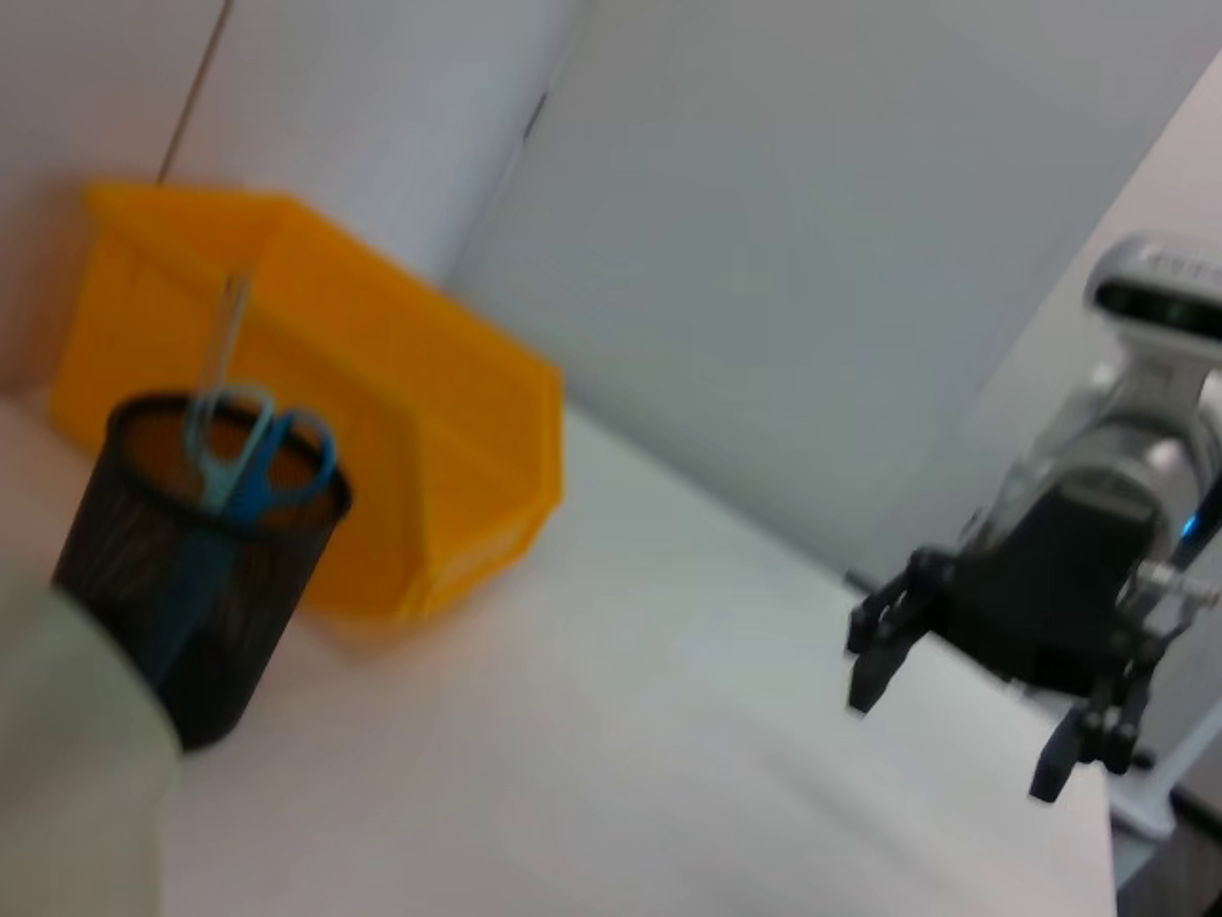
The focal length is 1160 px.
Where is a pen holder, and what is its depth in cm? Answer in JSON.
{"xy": [146, 558], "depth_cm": 37.0}
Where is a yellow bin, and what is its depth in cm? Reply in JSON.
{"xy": [440, 409], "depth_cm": 60.1}
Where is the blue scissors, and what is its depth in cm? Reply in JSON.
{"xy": [239, 491], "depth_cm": 41.5}
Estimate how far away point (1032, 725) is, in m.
0.811
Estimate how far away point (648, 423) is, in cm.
93.3
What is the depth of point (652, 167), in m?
0.880
